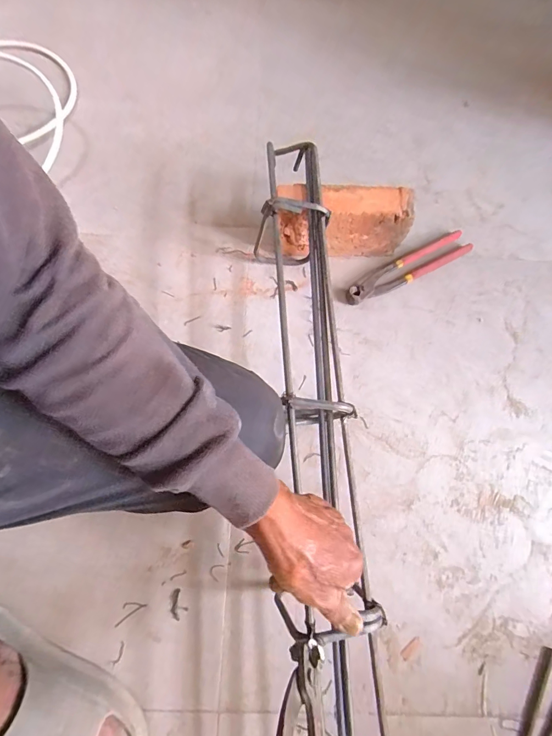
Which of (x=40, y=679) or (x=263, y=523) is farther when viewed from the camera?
(x=40, y=679)

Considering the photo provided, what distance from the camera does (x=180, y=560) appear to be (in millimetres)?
465

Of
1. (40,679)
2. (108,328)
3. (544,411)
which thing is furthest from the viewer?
(544,411)

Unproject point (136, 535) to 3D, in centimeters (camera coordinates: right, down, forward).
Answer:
(-17.2, 20.6, 47.3)

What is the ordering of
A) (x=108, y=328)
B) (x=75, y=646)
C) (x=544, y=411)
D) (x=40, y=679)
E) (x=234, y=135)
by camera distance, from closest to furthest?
(x=108, y=328), (x=40, y=679), (x=75, y=646), (x=544, y=411), (x=234, y=135)

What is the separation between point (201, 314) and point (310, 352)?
16.8 centimetres

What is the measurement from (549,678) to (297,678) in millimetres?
346

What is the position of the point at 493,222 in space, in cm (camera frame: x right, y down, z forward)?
(36.8, -24.7, 65.1)

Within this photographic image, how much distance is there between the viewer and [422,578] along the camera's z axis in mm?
467

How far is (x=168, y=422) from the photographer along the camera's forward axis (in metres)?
0.25

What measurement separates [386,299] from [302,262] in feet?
0.46

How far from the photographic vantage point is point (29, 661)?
1.294 ft

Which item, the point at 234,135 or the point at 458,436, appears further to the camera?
the point at 234,135

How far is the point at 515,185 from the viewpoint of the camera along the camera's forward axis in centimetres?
66.7

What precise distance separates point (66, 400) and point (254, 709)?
414 millimetres

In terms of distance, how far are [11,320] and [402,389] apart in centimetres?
46.6

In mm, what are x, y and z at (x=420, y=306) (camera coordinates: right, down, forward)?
(217, -92, 577)

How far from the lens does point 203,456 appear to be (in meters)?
0.25

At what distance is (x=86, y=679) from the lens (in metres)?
0.40

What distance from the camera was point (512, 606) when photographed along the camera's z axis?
1.518 ft

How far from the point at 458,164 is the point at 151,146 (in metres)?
0.53

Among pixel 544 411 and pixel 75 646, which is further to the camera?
pixel 544 411

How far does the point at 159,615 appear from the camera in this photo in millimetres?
447
